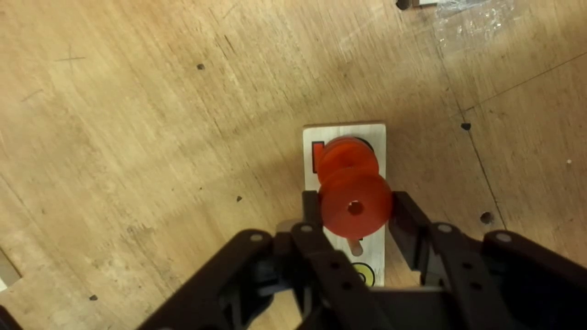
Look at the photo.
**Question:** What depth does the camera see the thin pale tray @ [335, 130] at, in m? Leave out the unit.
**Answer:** 0.221

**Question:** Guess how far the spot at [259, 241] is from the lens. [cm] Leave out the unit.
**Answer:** 11.5

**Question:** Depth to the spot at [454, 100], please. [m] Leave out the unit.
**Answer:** 0.220

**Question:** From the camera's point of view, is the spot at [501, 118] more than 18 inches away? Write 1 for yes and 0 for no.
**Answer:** 0

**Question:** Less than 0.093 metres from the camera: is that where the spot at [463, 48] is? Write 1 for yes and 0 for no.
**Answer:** 0

